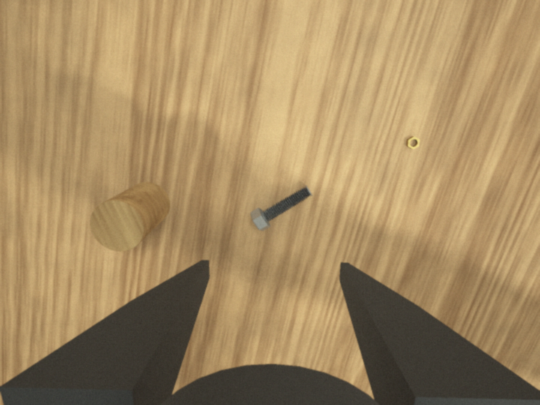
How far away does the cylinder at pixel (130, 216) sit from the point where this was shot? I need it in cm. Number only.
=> 25
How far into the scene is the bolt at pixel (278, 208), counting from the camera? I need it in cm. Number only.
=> 30
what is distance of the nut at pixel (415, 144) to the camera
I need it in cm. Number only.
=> 29
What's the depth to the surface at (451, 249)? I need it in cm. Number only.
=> 32
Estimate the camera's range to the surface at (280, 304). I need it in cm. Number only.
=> 34
